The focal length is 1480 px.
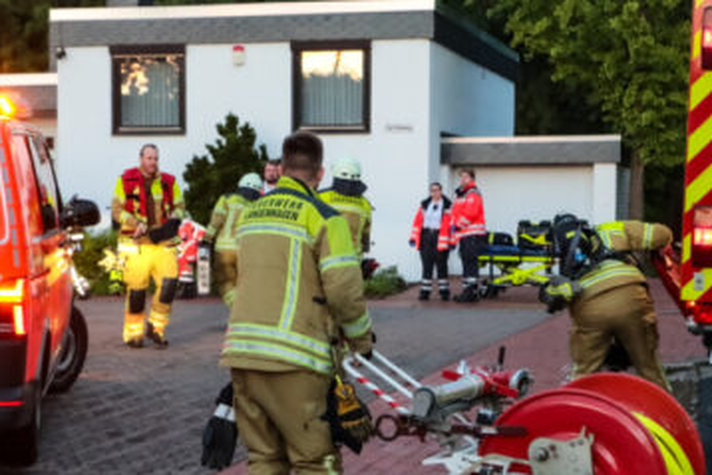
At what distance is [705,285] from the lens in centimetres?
852

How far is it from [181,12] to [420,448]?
18.1 m

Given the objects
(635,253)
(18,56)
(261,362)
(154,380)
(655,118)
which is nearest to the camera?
(261,362)

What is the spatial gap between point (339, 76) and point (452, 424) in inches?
799

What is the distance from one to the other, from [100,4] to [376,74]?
839 inches

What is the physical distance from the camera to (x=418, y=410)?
5.78m

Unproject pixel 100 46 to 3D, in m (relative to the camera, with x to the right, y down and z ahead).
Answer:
(-4.60, -3.44, 26.48)

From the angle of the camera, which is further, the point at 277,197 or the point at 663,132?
the point at 663,132

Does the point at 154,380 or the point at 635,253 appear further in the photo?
the point at 154,380

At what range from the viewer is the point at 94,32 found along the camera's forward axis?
2648 centimetres

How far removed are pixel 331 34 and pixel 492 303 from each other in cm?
653

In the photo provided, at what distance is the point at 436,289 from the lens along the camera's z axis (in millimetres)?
22718

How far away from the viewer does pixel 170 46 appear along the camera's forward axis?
86.6ft

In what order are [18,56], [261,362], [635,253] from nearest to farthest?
[261,362], [635,253], [18,56]

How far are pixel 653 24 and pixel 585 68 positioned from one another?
60.2 inches

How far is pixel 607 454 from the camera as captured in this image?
5.60m

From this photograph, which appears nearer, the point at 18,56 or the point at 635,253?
the point at 635,253

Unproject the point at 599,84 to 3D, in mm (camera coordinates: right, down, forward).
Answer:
(4781, -3008, 29587)

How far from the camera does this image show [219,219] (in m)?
13.5

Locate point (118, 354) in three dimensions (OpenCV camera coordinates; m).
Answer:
(-2.29, 1.13, 14.10)

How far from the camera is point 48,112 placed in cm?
2902

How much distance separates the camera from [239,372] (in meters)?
5.99

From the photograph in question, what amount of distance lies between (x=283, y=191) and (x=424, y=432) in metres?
1.13
